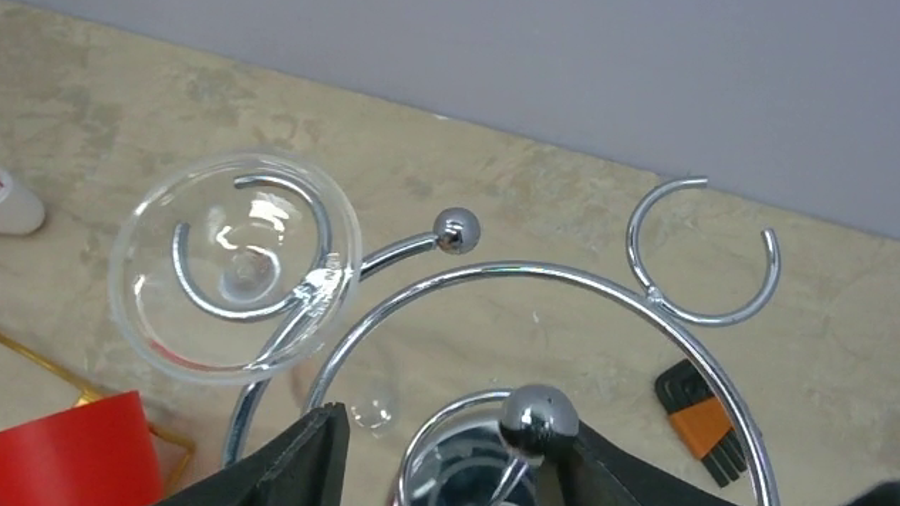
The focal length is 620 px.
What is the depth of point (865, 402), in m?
0.404
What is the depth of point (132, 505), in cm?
31.0
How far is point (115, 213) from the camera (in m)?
0.479
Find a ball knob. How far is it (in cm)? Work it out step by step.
Location: (539, 417)
Endpoints: (538, 384), (538, 458)
Apparent size = 458 - 384 = 74 px
Actual size ≈ 1.4 cm
Depth = focal length · actual size / apparent size = 620 · 1.4 / 74 = 11.7 cm
